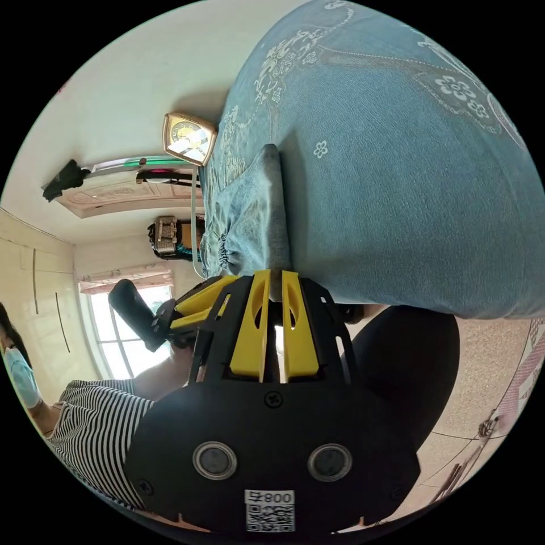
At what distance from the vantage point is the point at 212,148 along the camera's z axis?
0.87m

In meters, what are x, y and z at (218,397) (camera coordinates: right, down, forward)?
(-0.020, 0.042, 0.044)

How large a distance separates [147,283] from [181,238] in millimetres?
1384

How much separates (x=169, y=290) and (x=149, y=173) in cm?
272.3

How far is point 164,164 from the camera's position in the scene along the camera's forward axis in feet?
3.34

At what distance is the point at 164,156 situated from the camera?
3.257 ft

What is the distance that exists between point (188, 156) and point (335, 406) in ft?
5.24

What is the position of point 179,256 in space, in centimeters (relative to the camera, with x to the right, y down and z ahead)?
(-176.4, -37.5, 262.1)

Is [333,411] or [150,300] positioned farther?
[150,300]

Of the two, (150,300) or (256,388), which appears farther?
(150,300)

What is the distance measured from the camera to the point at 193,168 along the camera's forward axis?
1.11 m

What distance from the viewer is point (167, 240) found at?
7.351ft

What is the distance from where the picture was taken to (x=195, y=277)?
3.35 meters

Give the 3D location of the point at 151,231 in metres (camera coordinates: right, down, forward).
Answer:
(-2.099, -0.780, 2.163)

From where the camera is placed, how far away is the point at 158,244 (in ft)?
7.11

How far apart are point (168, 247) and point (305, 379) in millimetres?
2914

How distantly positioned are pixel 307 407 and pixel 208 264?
843mm

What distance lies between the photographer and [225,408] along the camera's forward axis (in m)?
0.04

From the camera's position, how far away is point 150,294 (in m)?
2.92

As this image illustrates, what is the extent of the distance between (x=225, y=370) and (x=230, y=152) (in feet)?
2.55
